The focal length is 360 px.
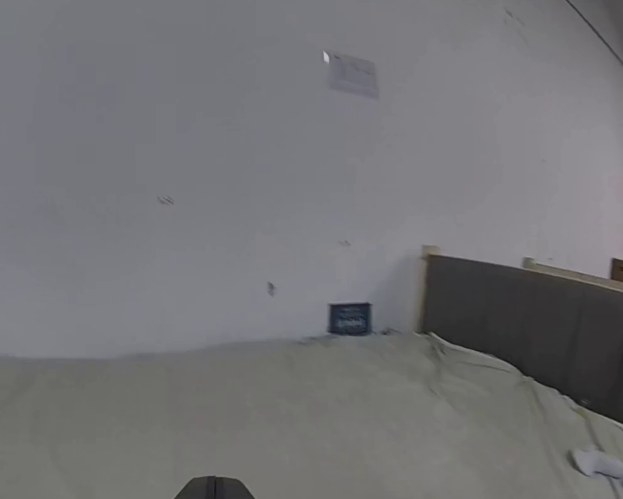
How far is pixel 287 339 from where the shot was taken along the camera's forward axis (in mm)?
1151

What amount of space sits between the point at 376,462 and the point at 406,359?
515mm

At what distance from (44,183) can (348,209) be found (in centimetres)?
101.6

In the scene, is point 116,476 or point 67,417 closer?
point 116,476

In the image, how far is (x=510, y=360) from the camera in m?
0.916

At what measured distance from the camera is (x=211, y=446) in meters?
0.509

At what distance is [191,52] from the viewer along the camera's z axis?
1037mm

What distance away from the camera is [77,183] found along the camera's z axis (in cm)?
90.8

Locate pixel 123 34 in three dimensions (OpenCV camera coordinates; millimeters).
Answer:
(-546, -745, 938)

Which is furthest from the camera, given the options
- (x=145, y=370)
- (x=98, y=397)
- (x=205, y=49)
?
(x=205, y=49)

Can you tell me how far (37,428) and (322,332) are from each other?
98.1 cm

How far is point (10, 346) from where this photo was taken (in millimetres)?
812

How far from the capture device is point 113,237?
0.960 m

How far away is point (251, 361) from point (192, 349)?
268mm

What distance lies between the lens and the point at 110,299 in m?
0.958

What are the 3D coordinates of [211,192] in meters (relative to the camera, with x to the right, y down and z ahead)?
(-0.303, -0.185, 1.085)

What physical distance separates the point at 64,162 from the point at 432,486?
121.4 cm

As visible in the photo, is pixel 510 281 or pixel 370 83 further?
pixel 370 83

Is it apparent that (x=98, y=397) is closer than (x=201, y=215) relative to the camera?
Yes

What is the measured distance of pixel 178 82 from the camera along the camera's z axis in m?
1.025

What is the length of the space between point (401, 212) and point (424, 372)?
26.47 inches

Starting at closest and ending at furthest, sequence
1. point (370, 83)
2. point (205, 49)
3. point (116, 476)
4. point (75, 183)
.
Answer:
point (116, 476) < point (75, 183) < point (205, 49) < point (370, 83)

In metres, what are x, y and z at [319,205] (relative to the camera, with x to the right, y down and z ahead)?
(0.031, -0.151, 1.244)
